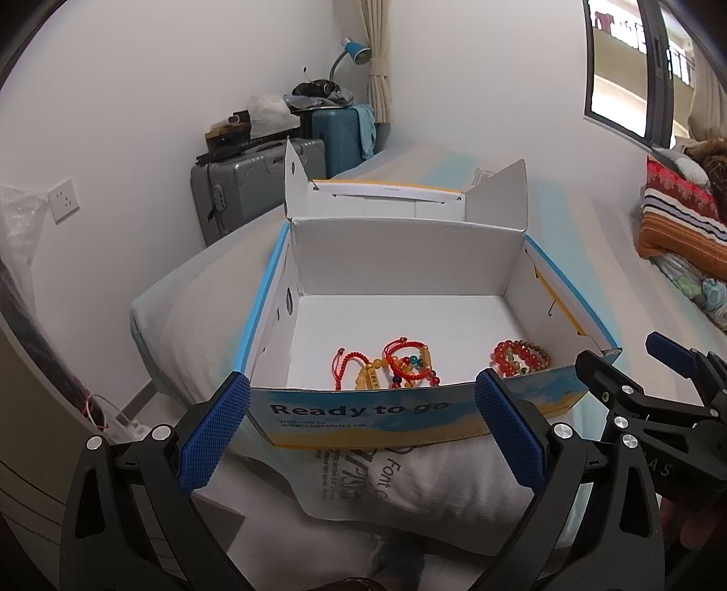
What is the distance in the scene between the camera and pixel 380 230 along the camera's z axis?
13.67 inches

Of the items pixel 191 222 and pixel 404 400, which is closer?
pixel 404 400

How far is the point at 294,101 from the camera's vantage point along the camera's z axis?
864 millimetres

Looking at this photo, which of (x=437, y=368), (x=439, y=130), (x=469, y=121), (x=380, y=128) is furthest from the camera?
(x=380, y=128)

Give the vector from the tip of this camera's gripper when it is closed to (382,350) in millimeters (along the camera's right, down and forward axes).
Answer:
(25, 28, 203)

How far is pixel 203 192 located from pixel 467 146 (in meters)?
1.171

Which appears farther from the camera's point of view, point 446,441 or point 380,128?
point 380,128

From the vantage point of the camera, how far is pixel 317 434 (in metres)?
0.209

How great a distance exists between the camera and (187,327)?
0.363m

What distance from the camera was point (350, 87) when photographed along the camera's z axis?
1123 millimetres

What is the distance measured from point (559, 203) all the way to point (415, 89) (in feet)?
2.837

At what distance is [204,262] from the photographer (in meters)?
0.496

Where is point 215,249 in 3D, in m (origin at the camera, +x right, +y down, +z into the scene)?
(-0.319, -0.106, 0.544)

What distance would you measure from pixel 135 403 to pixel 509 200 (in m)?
1.244

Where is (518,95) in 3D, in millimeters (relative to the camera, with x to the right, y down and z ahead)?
(728, -940, 883)

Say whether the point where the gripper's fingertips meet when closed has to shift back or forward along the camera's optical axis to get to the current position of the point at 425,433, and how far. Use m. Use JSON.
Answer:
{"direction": "forward", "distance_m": 0.092}

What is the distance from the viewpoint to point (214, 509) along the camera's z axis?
52.6cm

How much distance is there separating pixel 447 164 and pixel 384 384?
1082 mm

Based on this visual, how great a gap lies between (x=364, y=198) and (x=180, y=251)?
2.248ft

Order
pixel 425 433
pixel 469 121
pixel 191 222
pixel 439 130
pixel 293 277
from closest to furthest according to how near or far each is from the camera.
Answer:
pixel 425 433 < pixel 293 277 < pixel 191 222 < pixel 469 121 < pixel 439 130

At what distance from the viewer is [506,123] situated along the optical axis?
0.992 meters

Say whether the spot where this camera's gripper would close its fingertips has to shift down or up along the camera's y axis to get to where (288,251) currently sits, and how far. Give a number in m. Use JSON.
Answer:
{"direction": "up", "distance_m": 0.091}

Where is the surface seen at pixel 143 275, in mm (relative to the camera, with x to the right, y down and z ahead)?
(-708, -74, 704)

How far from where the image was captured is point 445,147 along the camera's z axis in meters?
1.205

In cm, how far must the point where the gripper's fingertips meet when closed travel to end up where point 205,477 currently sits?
8.5

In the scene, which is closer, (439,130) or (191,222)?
(191,222)

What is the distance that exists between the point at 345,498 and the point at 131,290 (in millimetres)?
855
